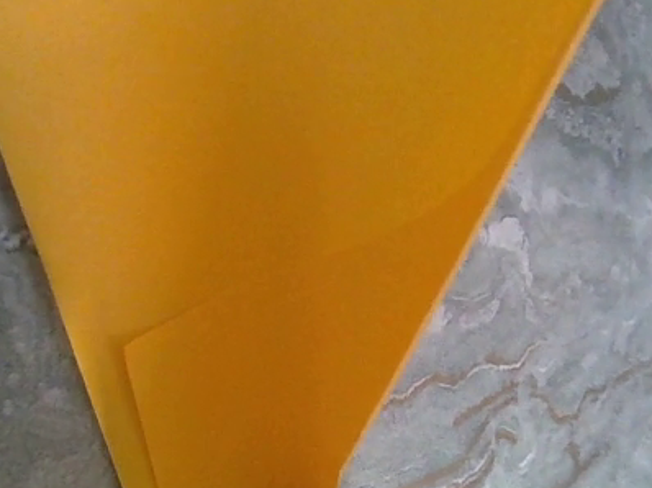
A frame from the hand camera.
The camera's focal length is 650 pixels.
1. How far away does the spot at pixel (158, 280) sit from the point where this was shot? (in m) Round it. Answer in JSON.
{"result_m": 0.08}
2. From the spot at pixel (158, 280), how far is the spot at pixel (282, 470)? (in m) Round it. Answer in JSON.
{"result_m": 0.03}
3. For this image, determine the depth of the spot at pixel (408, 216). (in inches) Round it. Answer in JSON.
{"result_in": 4}
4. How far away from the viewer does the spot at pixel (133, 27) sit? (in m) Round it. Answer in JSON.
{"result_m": 0.08}
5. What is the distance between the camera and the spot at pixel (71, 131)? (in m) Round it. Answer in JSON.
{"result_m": 0.07}
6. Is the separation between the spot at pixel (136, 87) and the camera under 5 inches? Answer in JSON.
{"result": true}
